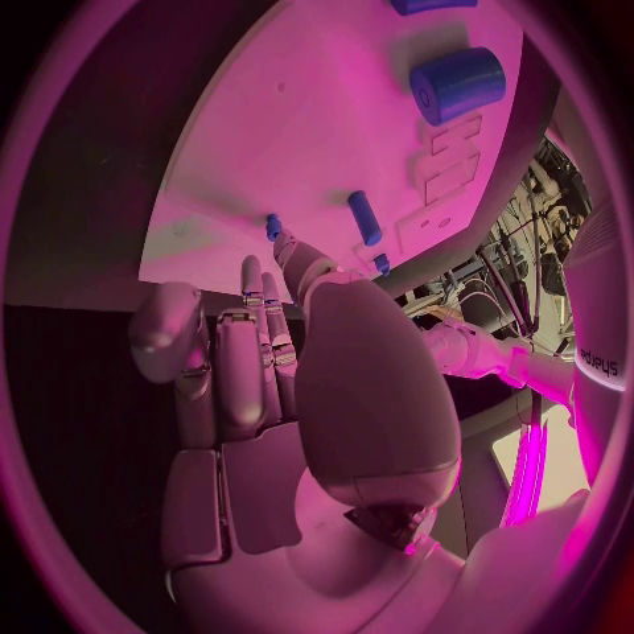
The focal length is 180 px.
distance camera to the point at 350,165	123 mm
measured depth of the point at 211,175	93 mm
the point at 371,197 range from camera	161 mm
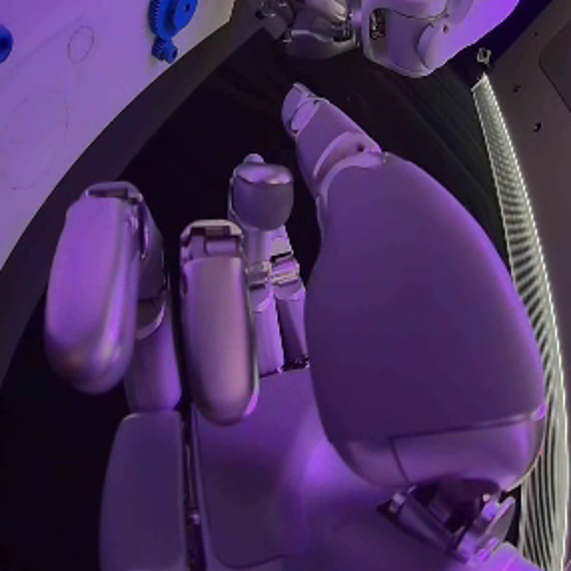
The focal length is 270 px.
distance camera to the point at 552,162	1178 mm
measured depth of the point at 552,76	1143 mm
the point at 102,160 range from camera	250 mm
